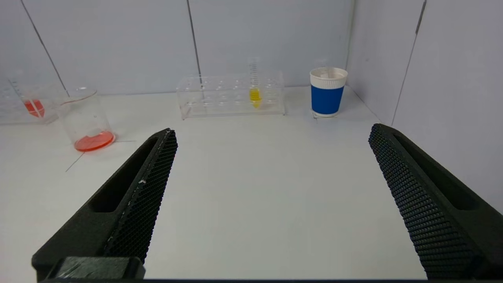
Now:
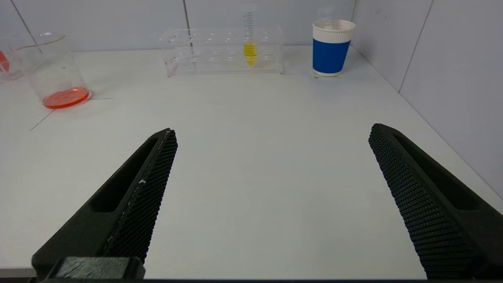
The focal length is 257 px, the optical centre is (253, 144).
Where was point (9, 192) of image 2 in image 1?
[50, 228]
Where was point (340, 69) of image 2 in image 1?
[336, 110]
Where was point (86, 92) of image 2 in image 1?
[111, 136]
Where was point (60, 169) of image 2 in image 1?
hidden
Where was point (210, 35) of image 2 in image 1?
[219, 81]
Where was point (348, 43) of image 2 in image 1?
[342, 88]
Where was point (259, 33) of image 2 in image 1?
[263, 78]
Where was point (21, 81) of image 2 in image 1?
[54, 126]
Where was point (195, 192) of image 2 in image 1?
[209, 226]
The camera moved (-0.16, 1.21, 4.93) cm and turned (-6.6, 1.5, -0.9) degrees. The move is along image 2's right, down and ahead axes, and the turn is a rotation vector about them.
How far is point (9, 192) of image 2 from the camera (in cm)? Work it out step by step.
Match in image 1: (50, 228)
Lens distortion: small
Corrected for the turn = (50, 228) rotated by (6.6, -1.5, 0.9) degrees = (44, 195)
Parallax in x = 44 - 9 = 35 px
Pixels from centre = 44 - 253 = -209 px
Depth = (focal length · move right - pixels from centre · move ahead) / parallax = (257 · (-0.16) - (-209) · 4.93) / 35 = (-41.12 - (-1030.37)) / 35 = 989.25 / 35 = 28.3 cm
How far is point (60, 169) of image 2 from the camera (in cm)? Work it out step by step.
Match in image 1: hidden, so can't triangulate
Depth ≈ 31.4 cm
